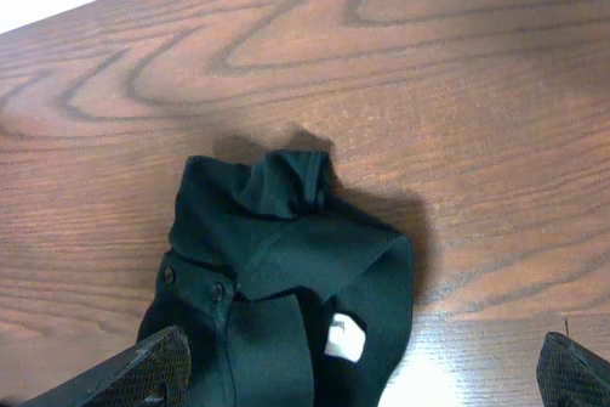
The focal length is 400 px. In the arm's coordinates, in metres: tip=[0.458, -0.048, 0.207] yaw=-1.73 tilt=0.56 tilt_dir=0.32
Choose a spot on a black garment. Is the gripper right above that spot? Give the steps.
Black garment: pixel (283, 259)
Going straight down, the gripper lands at: (443, 280)
Error right in the picture: about -0.107 m
Error up in the picture: about 0.016 m
Picture right, in the arm's axes = (cos(yaw), sin(yaw)) = (cos(-1.73), sin(-1.73)) = (-0.159, -0.987)
Picture up, in the arm's axes = (-sin(yaw), cos(yaw)) = (0.987, -0.159)
Move = error right * picture right + error up * picture up = -0.107 * (-0.159, -0.987) + 0.016 * (0.987, -0.159) = (0.033, 0.103) m
Target = tip + move = (0.458, -0.048) + (0.033, 0.103) = (0.491, 0.055) m
Length of the move = sqrt(0.033^2 + 0.103^2) = 0.108 m
Lined up (within 0.02 m)? 0.108 >= 0.02, so no
